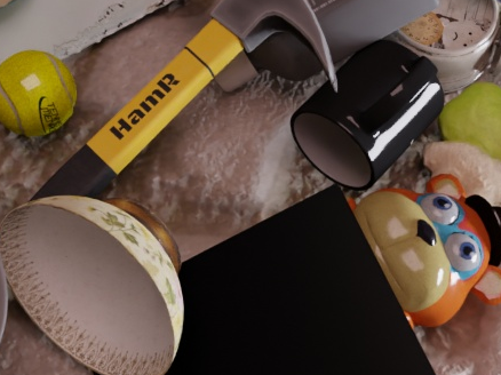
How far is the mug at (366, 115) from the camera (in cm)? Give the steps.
Opposite edges: (314, 168), (426, 57)
Real span ≈ 11.6 cm
Span in the image = sqrt((426 - 314)^2 + (168 - 57)^2) = 158 px
Focal length ≈ 1050 px
Distance = focal length * real span / span in the image = 1050 * 11.6 / 158 = 77.1 cm
